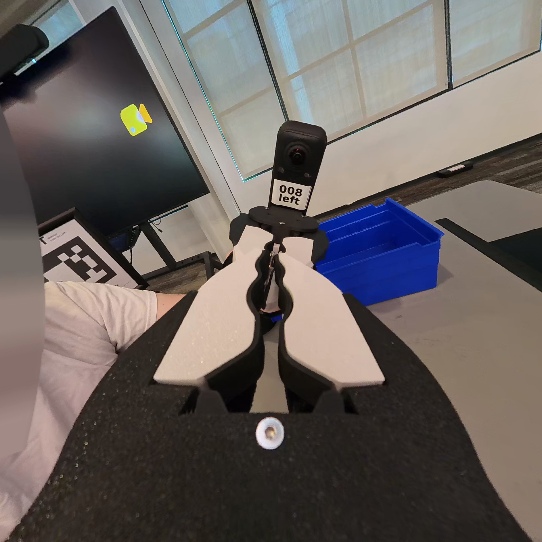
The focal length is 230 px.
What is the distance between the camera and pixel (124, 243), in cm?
It's roughly 171.0 cm from the lens.
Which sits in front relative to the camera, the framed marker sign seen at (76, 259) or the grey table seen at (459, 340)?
Looks like the grey table.
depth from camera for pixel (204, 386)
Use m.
Approximately 0.061 m.
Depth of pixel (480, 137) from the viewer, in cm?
That's 238.7 cm.
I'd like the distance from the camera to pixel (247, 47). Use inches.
It's 88.2 in away.
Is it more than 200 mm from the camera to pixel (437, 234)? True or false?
True
